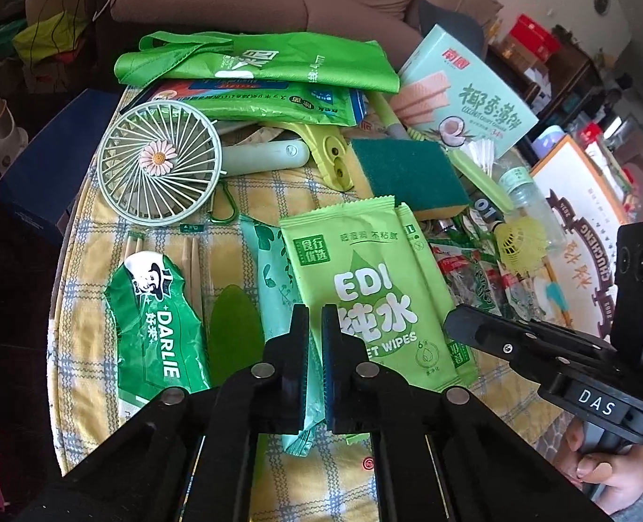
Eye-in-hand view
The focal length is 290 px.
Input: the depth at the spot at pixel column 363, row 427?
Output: 6.9 centimetres.
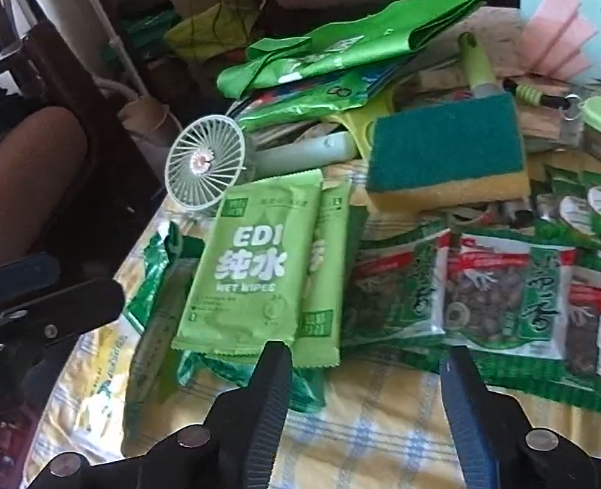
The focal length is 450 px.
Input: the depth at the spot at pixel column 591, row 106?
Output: 24.8 centimetres.
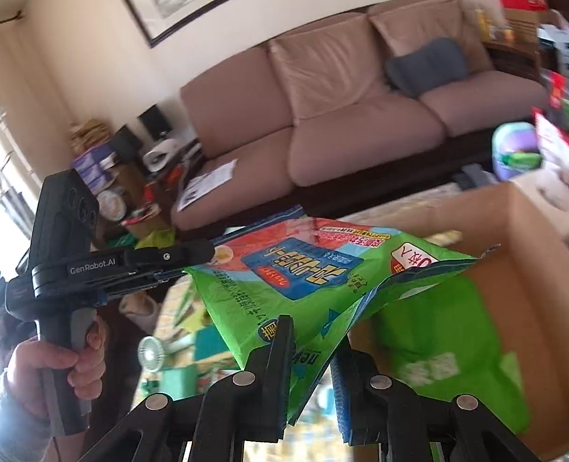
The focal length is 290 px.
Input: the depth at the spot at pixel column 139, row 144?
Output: 172.3 centimetres.
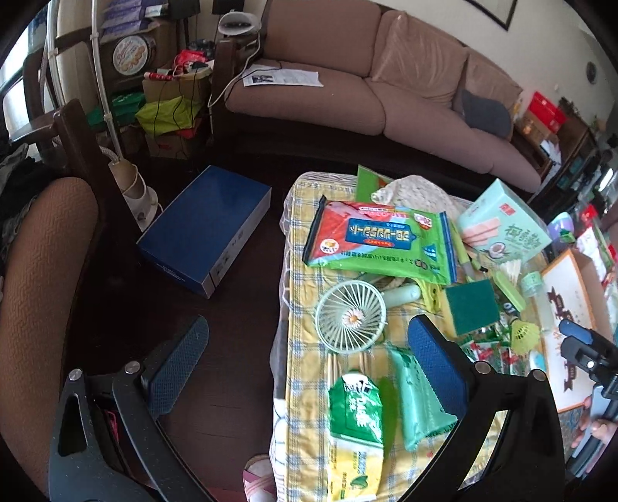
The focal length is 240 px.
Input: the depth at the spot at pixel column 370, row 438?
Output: 18.5 centimetres.
